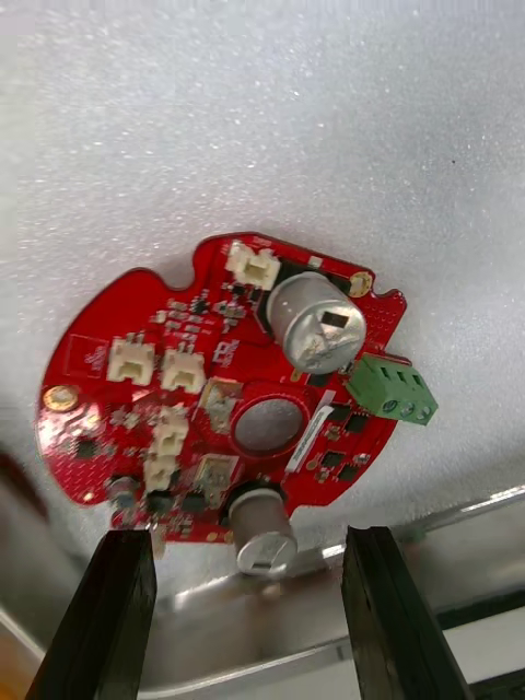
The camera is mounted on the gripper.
In this picture, how far from the camera is the circuit board located at [207, 383]? A rough figure will do. Answer: 0.10 meters
Guess how far the surface at [506, 486] is from the lens. A rough figure will do. Answer: 0.14 meters
At what distance from the camera does the surface at [237, 210] appear? A rough figure will do. Answer: 0.09 meters
What's the depth to the surface at [417, 44]? A rough figure will do. Answer: 0.08 meters
Estimate the true distance between the circuit board located at [207, 383] and the surface at [417, 44]. A rough figure will do. Answer: 0.08 meters
The surface at [179, 135] — depth? A rough figure will do. Answer: 0.09 meters
